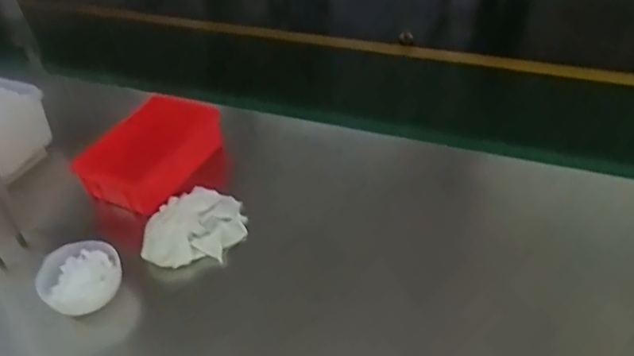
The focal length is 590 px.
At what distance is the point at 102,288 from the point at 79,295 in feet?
0.089

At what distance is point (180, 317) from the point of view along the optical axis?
918 mm

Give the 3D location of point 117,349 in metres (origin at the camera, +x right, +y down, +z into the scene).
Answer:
(-0.306, 0.262, 0.903)

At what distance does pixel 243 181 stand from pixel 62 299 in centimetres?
32.8

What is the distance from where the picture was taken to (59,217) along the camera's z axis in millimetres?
843

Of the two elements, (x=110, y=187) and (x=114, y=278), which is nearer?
(x=114, y=278)

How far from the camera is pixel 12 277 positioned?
78.4cm

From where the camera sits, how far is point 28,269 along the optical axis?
0.794 metres

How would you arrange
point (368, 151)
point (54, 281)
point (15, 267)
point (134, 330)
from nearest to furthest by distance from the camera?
point (54, 281) → point (15, 267) → point (134, 330) → point (368, 151)

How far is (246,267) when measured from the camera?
944 millimetres

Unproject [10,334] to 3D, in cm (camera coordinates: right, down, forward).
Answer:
(-41.9, 21.5, 80.7)

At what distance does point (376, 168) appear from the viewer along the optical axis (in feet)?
3.456

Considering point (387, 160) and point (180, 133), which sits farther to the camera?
point (387, 160)

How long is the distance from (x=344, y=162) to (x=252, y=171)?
0.184 meters

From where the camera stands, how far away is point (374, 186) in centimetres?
105.3

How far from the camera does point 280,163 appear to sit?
927 mm

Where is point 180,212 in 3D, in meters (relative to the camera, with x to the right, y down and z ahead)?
(-0.178, 0.045, 0.771)

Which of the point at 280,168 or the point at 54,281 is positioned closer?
the point at 54,281

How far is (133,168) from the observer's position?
2.928 ft

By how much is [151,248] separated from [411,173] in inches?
19.88

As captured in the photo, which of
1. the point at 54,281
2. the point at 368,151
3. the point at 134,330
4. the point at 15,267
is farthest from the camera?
the point at 368,151

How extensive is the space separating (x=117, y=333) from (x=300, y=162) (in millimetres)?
378

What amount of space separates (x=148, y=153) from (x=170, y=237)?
213 millimetres
